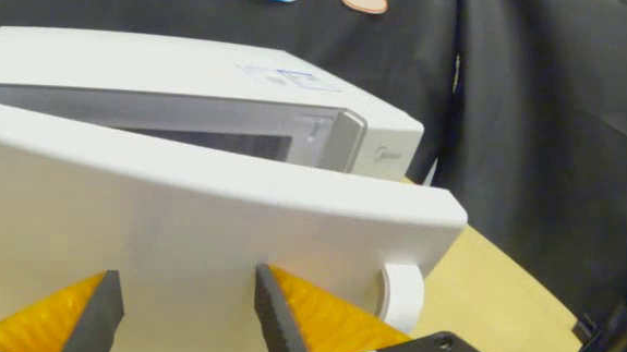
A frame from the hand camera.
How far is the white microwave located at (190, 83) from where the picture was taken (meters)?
about 0.232 m
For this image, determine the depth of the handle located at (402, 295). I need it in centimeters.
about 16.1 cm
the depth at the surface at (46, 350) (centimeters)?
about 6.7 cm
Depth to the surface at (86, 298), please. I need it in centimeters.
about 10.6 cm
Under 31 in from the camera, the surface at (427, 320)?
yes
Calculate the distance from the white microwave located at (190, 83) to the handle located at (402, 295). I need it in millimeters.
about 209 mm
